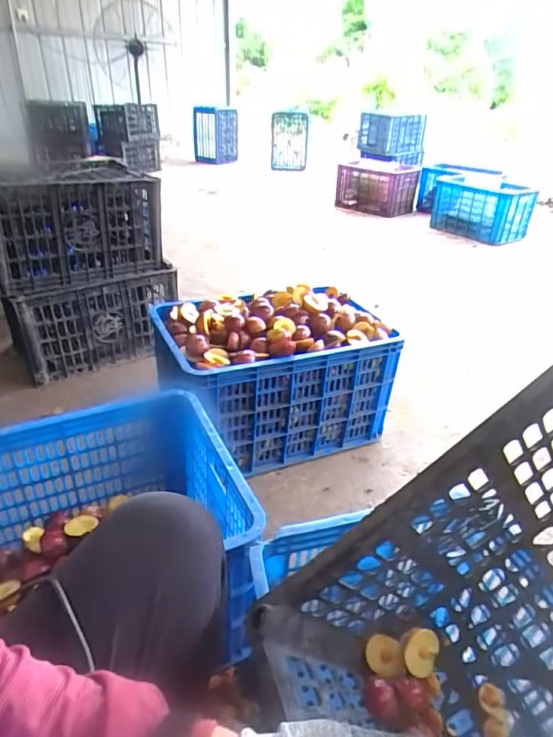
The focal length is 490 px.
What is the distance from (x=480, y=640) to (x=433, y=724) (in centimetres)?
11.3

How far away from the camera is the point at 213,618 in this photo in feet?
1.59

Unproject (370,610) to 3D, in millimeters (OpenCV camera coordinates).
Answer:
(115, 295, 597)

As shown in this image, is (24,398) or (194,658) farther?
(24,398)

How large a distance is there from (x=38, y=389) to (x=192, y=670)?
1190 mm

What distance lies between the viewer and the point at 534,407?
19.05 inches

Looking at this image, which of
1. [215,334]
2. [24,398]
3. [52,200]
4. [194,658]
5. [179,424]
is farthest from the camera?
[24,398]

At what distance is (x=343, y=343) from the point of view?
1082mm

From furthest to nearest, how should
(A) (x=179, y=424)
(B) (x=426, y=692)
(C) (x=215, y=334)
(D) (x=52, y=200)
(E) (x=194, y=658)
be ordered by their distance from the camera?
(D) (x=52, y=200), (C) (x=215, y=334), (A) (x=179, y=424), (B) (x=426, y=692), (E) (x=194, y=658)

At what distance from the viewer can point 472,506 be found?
542 millimetres

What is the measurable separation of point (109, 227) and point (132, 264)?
0.392 feet

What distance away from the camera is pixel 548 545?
2.048 ft

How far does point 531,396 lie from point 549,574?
0.921 ft

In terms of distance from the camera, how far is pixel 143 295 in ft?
4.87

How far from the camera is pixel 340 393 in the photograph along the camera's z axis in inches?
40.53

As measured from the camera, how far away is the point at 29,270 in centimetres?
133.8

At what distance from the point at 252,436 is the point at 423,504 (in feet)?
1.94

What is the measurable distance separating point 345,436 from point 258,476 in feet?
0.76

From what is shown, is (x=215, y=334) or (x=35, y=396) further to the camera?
(x=35, y=396)

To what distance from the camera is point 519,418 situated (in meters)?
0.49

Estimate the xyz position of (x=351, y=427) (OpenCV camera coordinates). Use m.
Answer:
(0.168, 0.133, 1.096)

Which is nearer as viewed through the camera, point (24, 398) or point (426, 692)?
point (426, 692)

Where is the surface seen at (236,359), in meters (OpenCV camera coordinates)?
(-0.083, -0.018, 1.022)
